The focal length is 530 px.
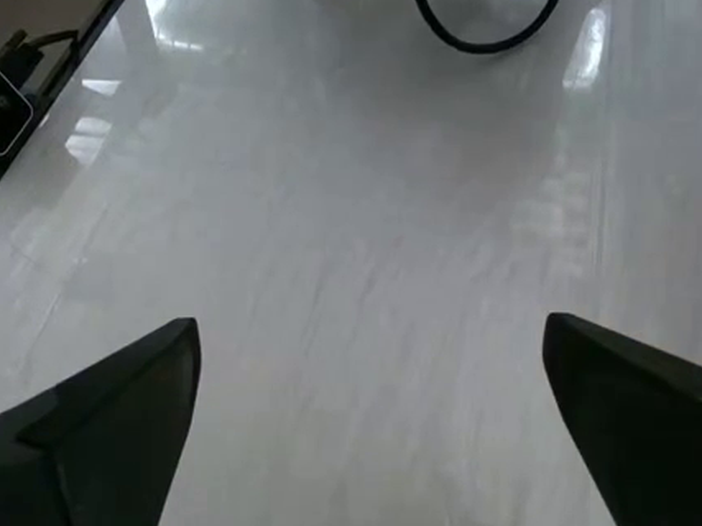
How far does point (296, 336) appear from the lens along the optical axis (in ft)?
0.898

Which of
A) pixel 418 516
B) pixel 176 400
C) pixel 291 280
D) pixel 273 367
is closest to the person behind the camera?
pixel 176 400

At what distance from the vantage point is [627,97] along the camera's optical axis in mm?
325

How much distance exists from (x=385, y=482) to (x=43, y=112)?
33.3 cm

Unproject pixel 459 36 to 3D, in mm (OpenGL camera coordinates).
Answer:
(73, 153, -361)

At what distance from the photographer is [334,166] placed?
1.055ft

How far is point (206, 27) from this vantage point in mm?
392

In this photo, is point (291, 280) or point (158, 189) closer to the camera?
point (291, 280)

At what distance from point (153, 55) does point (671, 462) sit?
15.94 inches

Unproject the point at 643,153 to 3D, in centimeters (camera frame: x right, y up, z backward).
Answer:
(16.4, 6.2, -30.6)

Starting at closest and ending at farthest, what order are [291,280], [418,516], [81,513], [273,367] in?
[81,513]
[418,516]
[273,367]
[291,280]

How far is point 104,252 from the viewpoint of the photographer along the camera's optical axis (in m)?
0.308

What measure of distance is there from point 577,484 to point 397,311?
0.110 meters

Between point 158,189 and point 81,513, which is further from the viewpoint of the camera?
point 158,189

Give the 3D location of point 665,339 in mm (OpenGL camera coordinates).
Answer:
(147, -36, -257)

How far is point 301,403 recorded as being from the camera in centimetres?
25.8

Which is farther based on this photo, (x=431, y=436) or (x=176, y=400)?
(x=431, y=436)

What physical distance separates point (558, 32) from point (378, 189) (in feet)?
0.555

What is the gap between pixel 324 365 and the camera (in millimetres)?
266

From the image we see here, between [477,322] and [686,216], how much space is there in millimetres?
126

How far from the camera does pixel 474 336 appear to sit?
0.873 ft

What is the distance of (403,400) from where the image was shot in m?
0.254

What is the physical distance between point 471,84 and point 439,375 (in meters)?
0.190
